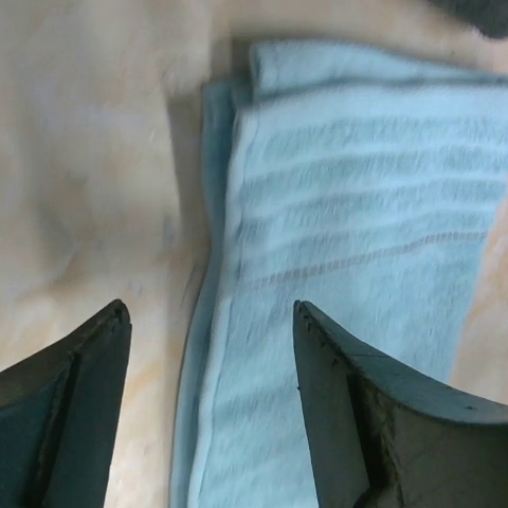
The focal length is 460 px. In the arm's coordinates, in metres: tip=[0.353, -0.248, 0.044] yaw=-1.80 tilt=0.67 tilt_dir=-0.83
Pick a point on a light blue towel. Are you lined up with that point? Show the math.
Light blue towel: pixel (363, 142)
Going straight down, the gripper lands at: (176, 278)
Error right in the image ≈ 0.072 m
Error up in the image ≈ 0.051 m
Image right, in the arm's axes = (cos(yaw), sin(yaw)) = (cos(-1.80), sin(-1.80)) = (-0.227, -0.974)
Image up, in the arm's axes = (-sin(yaw), cos(yaw)) = (0.974, -0.227)
Move = error right × image right + error up × image up = 0.072 × (-0.227, -0.974) + 0.051 × (0.974, -0.227) = (0.033, -0.082) m
New position = tip + move = (0.353, -0.248) + (0.033, -0.082) = (0.386, -0.330) m
Distance to move = √(0.033² + (-0.082)²) = 0.088 m
Lined up (within 0.02 m)? 0.088 ≥ 0.02, so no
